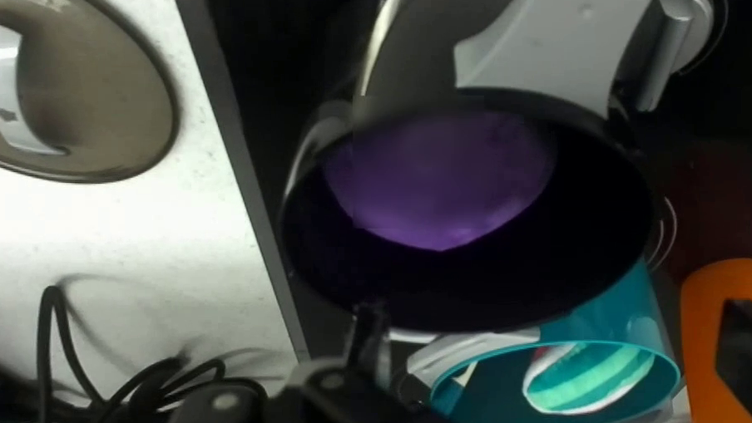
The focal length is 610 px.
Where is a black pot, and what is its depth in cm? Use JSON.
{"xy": [507, 282], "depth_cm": 23.2}
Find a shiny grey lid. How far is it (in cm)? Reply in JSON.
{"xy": [33, 83], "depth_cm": 23.0}
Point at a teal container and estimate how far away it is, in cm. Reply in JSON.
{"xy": [617, 320], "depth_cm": 24.4}
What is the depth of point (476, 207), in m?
0.226
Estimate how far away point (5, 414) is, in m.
0.451
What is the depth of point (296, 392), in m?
0.115
